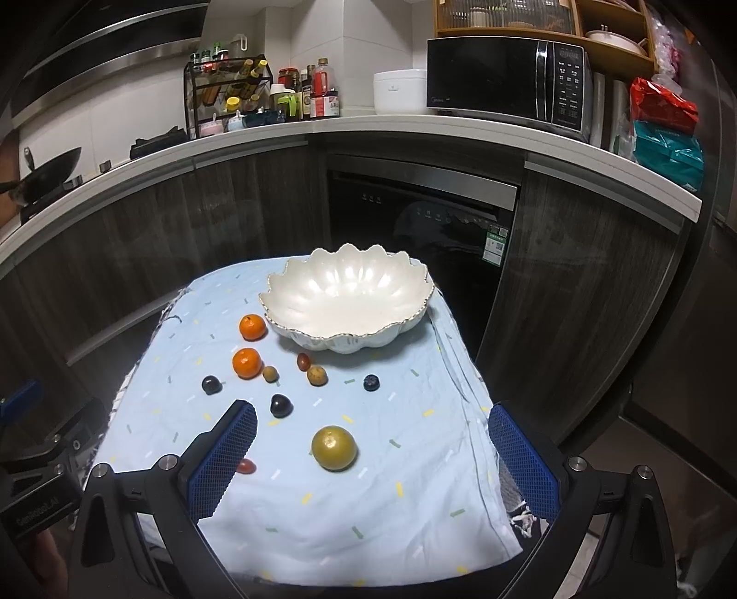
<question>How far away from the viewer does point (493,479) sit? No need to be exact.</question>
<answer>24 centimeters</answer>
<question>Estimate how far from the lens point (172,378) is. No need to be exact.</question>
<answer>37 centimeters</answer>
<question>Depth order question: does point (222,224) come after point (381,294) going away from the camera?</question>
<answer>yes</answer>
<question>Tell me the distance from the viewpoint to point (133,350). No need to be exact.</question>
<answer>62 centimeters</answer>
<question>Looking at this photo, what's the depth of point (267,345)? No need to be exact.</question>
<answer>44 centimeters</answer>
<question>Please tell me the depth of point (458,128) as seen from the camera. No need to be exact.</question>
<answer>43 centimeters</answer>
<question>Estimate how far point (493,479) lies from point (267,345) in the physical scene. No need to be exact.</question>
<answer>38 centimeters</answer>
